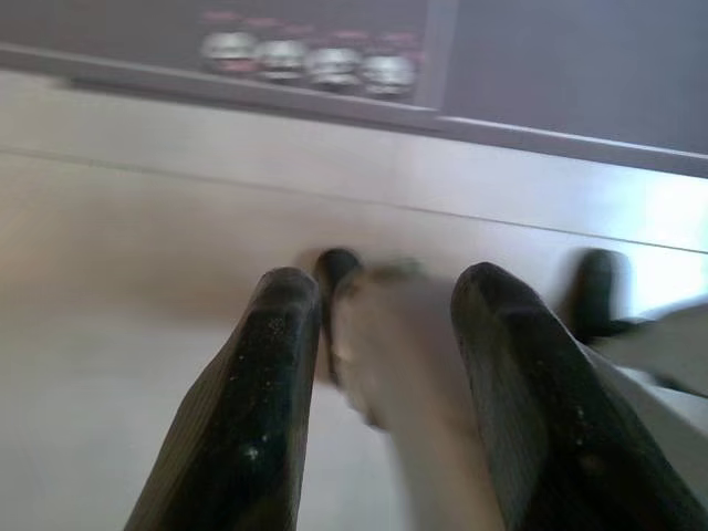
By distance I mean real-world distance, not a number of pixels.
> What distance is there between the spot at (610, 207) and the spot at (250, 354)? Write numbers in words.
sixty-six centimetres
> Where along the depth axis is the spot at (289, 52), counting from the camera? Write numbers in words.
fifty-four centimetres
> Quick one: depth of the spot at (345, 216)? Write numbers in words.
fifty-eight centimetres
